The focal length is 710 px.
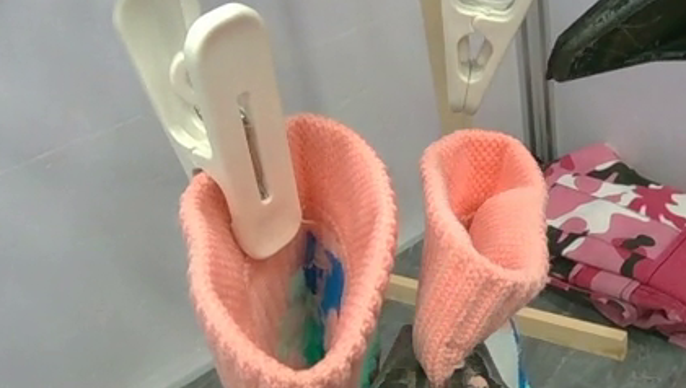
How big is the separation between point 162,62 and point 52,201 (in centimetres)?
49.7

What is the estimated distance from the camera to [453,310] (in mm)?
110

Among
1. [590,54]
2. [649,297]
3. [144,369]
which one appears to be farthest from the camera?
[144,369]

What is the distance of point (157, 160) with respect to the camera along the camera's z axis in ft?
2.066

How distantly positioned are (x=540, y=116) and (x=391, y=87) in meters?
0.220

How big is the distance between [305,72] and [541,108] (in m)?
0.322

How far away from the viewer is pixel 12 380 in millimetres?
613

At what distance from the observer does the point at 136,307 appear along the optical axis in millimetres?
654

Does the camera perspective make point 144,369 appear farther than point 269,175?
Yes

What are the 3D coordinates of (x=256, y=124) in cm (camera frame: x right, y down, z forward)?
(-1.5, -1.2, 13.3)

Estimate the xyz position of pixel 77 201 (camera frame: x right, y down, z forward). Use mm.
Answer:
(-209, 8, 603)

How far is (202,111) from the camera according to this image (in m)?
0.130

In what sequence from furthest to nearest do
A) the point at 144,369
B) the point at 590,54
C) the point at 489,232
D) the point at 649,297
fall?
the point at 144,369 → the point at 649,297 → the point at 590,54 → the point at 489,232

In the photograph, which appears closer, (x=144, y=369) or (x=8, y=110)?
(x=8, y=110)

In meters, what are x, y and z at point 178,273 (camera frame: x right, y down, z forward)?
(-0.146, 0.073, 0.668)

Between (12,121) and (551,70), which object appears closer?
(551,70)

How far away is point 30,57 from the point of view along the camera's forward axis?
0.559 metres

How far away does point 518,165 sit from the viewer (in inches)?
6.11

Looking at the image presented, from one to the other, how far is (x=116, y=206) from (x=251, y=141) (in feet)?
1.690

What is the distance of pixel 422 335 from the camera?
0.118 meters

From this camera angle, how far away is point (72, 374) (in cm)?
63.8

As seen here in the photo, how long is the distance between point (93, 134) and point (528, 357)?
40.1 centimetres

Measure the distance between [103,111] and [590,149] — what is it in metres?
0.516
